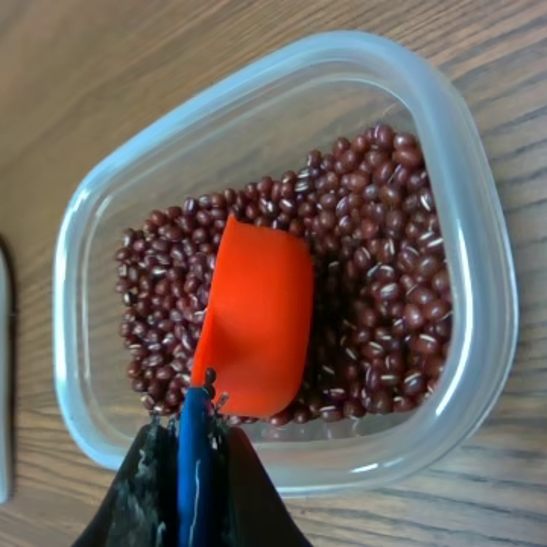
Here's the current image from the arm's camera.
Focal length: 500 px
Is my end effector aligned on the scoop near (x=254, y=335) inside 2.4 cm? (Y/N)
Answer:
Y
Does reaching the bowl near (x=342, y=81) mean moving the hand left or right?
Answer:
That's right.
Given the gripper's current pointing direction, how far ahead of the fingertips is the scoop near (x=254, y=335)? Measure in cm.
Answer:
Estimated 4.7 cm.
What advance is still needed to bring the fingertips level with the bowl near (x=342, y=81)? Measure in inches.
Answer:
I'd say 2.8 in.
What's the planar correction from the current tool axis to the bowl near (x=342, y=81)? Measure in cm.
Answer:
Move 3.6 cm right and 6.3 cm up.
